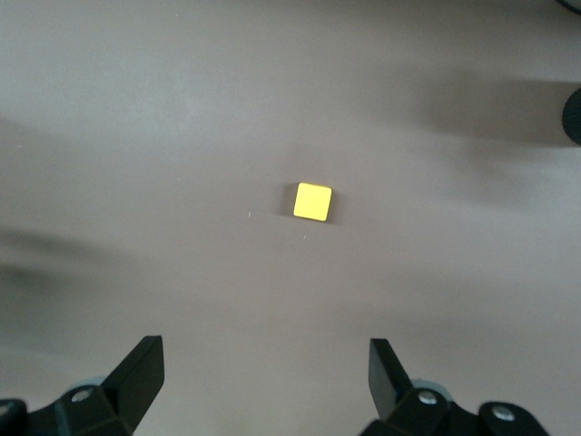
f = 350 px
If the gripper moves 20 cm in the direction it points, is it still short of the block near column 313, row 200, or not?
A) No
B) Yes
B
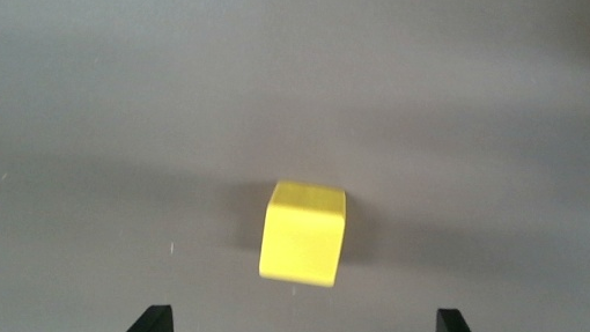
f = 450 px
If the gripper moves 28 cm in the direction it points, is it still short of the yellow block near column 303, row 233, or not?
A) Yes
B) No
B
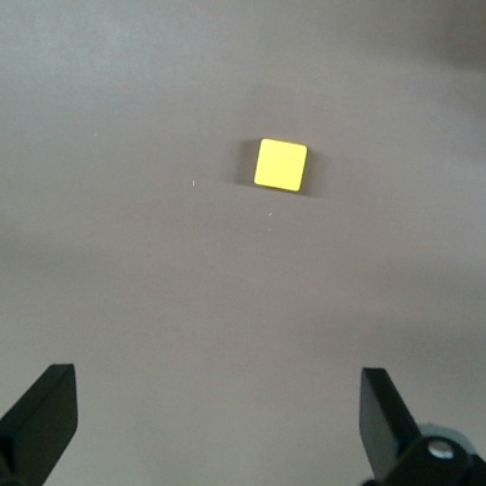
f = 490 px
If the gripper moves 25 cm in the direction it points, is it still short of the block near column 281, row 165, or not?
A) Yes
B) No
A
